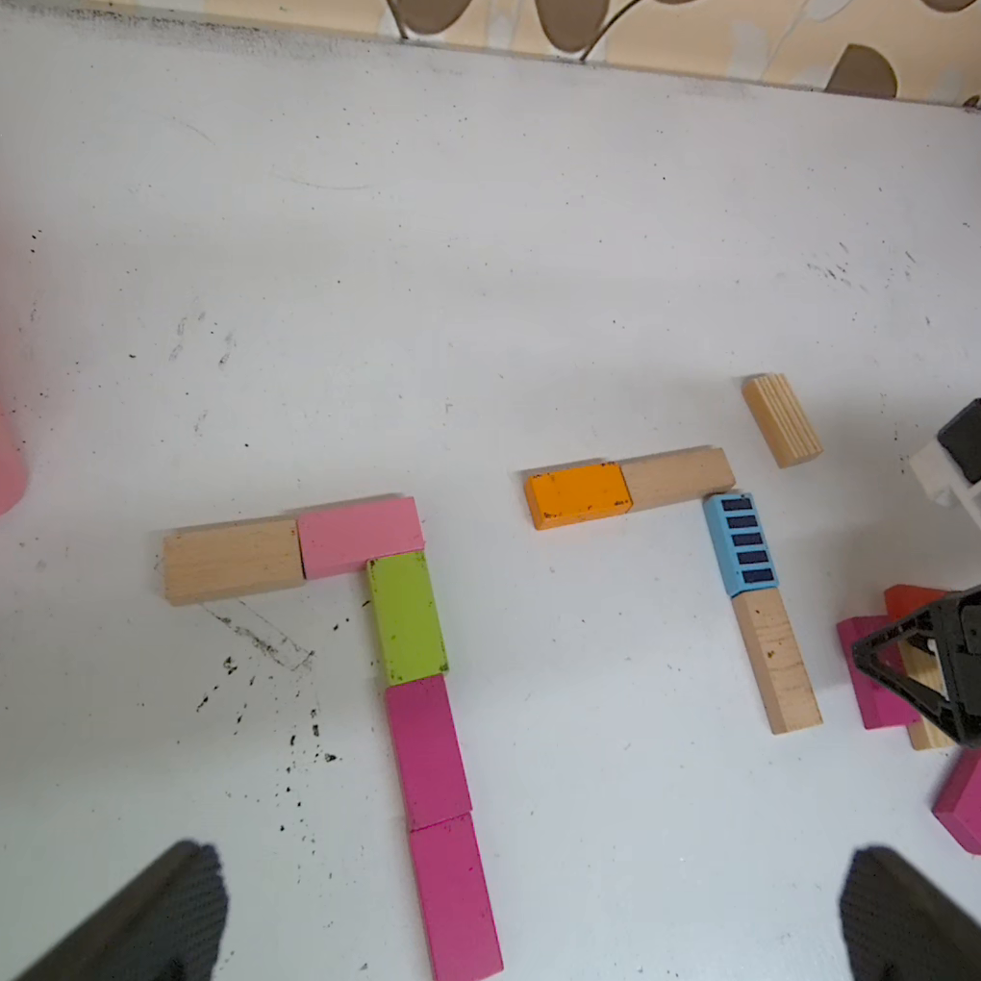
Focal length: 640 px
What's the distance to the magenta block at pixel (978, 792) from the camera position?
About 359 mm from the camera.
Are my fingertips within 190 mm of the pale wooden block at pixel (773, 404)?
No.
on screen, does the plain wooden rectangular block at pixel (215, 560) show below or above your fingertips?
The plain wooden rectangular block at pixel (215, 560) appears above the fingertips in the image.
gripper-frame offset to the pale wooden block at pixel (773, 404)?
The hand-frame displacement from the fingertips to the pale wooden block at pixel (773, 404) is 159 mm to the right, 48 mm down and 357 mm forward.
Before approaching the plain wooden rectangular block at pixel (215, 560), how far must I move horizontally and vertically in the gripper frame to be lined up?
Move the gripper 152 mm to the left and 68 mm down.
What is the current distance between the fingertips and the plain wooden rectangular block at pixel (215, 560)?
261 mm in a straight line.
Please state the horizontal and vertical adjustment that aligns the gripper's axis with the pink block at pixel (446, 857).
The in-plane displacement from the gripper axis to the pink block at pixel (446, 857) amounts to 40 mm to the left and 167 mm down.
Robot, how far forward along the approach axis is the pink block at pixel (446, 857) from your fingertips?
126 mm.
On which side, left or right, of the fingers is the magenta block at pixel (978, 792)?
Right, judging by the image.
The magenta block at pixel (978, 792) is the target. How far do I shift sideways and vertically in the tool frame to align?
To center the magenta block at pixel (978, 792) on the tool axis, the gripper moves 246 mm to the right and 205 mm down.
